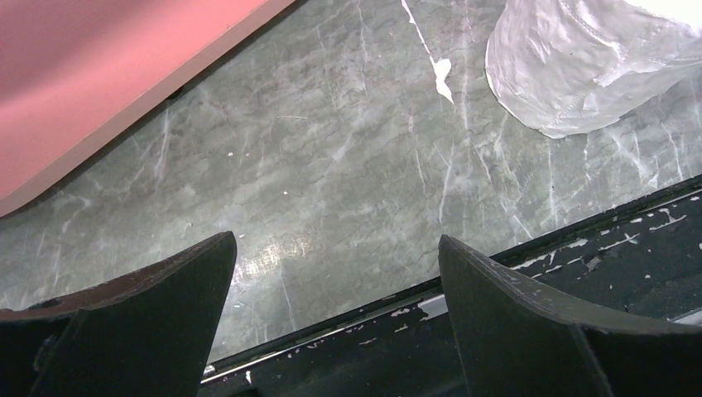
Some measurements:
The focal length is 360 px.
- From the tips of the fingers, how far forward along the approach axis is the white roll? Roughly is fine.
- Approximately 8 cm
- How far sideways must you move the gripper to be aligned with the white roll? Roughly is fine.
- 12 cm to the right
